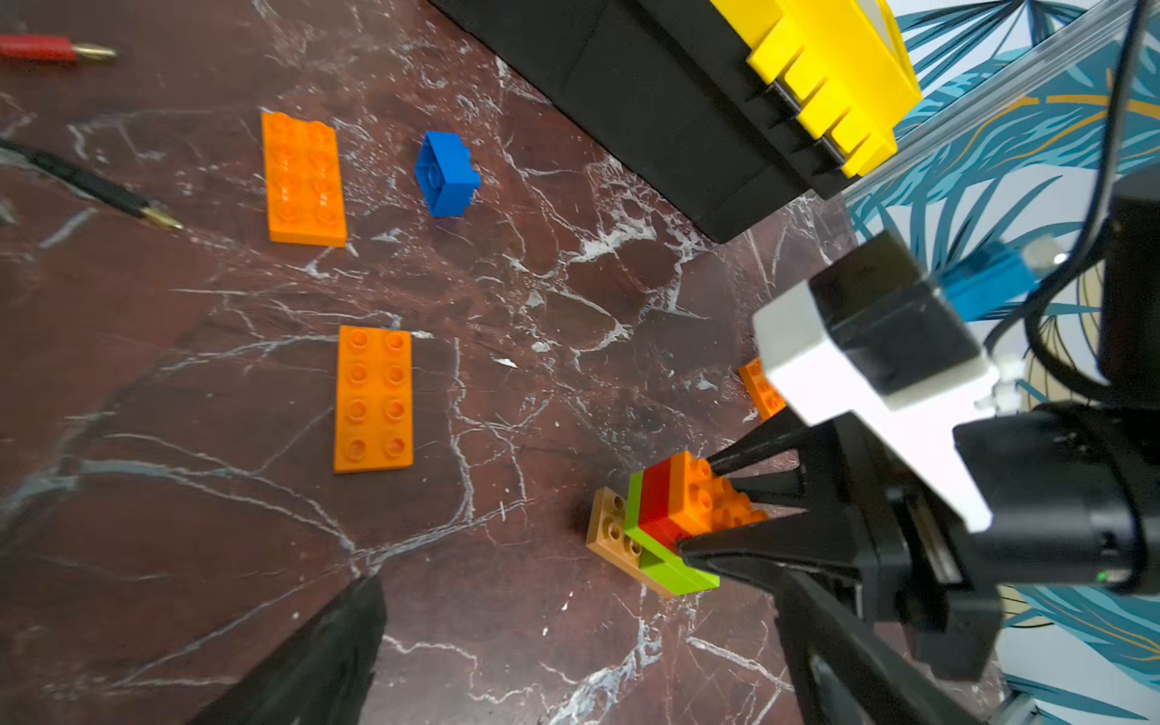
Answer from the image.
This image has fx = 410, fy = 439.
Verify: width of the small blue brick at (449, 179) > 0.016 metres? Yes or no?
yes

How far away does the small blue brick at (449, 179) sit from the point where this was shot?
214 millimetres

